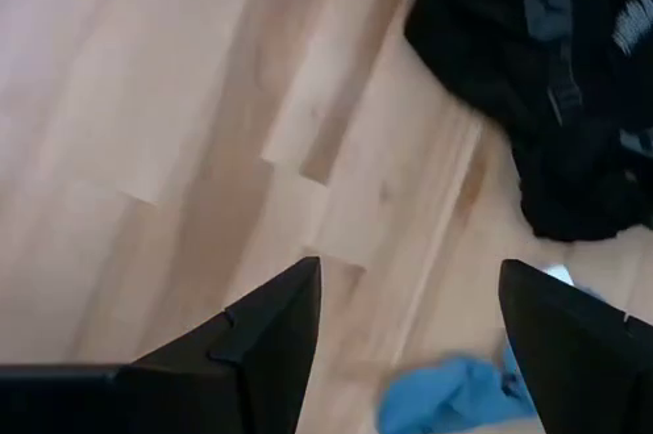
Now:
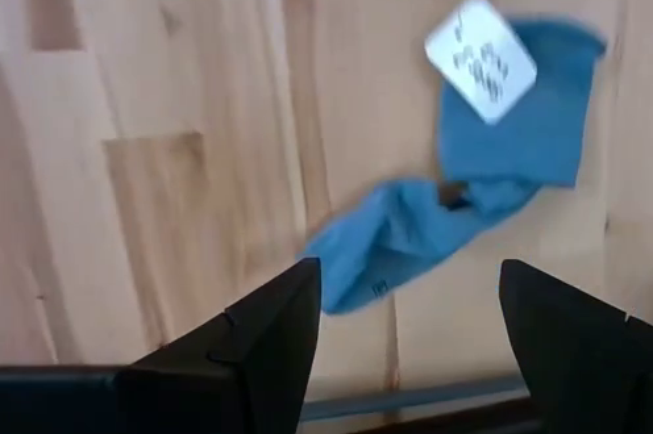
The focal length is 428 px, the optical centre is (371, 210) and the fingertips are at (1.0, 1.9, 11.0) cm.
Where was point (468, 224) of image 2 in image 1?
[513, 409]
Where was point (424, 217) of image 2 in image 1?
[485, 393]
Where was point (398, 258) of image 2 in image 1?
[453, 416]
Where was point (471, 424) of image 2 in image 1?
out of view
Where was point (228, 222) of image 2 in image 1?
[350, 337]
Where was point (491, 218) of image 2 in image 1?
[531, 411]
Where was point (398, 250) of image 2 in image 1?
[457, 411]
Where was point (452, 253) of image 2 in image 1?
[484, 424]
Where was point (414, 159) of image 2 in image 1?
[489, 342]
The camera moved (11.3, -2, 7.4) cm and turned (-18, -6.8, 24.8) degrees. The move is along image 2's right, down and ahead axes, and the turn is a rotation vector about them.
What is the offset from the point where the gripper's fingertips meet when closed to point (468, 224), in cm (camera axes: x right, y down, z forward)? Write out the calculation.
Same point in image 1: (513, 409)
Lens distortion: small
Without the rotation = (513, 409) rotated by (18, 6.8, -24.8) degrees = (602, 187)
Parallax in x = 602 - 468 = 134 px
Pixels from centre = 602 - 371 = 231 px
Depth = (focal length × move right - pixels from centre × move ahead) / parallax = (428 × 11.3 - 231 × 7.4) / 134 = (4836.4 - 1709.4) / 134 = 3127 / 134 = 23.3 cm
Right of the camera = (x - centre x) × depth / focal length = (468 - 371) × 23.3 / 428 = 5.3 cm
Down from the camera = (y - centre y) × depth / focal length = (224 - 210) × 23.3 / 428 = 0.8 cm
Offset = (right, down, depth) - fingertips = (5.3, 0.8, 23.3) - (1.0, 1.9, 11.0) = (4.3, -1.1, 12.3) cm
Would closing now pinch that exact spot? no
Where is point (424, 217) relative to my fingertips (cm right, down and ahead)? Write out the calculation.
Same point in image 1: (485, 393)
Lens distortion: small
Without the rotation = (485, 393) rotated by (18, 6.8, -24.8) degrees = (570, 184)
Parallax in x = 570 - 424 = 146 px
Pixels from centre = 570 - 371 = 199 px
Depth = (focal length × move right - pixels from centre × move ahead) / parallax = (428 × 11.3 - 199 × 7.4) / 146 = (4836.4 - 1472.6) / 146 = 3363.8 / 146 = 23.0 cm
Right of the camera = (x - centre x) × depth / focal length = (424 - 371) × 23.0 / 428 = 2.8 cm
Down from the camera = (y - centre y) × depth / focal length = (217 - 210) × 23.0 / 428 = 0.4 cm
Offset = (right, down, depth) - fingertips = (2.8, 0.4, 23.0) - (1.0, 1.9, 11.0) = (1.8, -1.5, 12.0) cm
Would closing now pinch that exact spot? no
